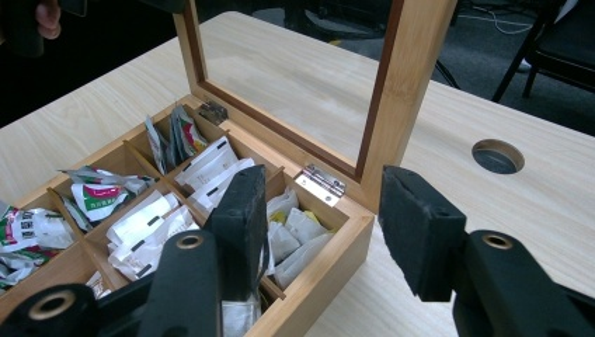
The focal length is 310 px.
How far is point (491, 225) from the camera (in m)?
0.274
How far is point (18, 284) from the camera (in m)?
0.202
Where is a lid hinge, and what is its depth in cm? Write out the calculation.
Pixel: (323, 186)
Endpoints: (302, 171), (340, 196)
Span in the image = sqrt((340 - 302)^2 + (196 - 171)^2) = 45 px
Real span: about 3.6 cm
Distance = focal length * real span / span in the image = 310 * 3.6 / 45 = 24.8 cm
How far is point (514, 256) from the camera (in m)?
0.062
